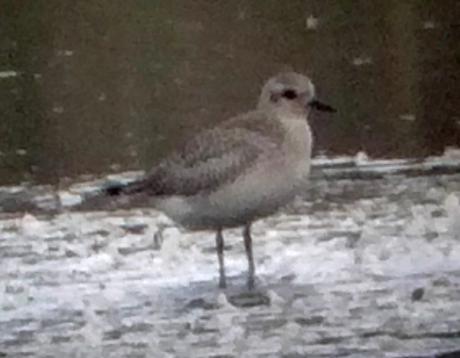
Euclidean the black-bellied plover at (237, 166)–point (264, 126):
0.08 metres.
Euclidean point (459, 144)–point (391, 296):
0.67 metres.
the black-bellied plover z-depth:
1.79 metres.
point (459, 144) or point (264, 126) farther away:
Point (459, 144).
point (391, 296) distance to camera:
1.68 metres.
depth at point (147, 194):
1.84 metres.
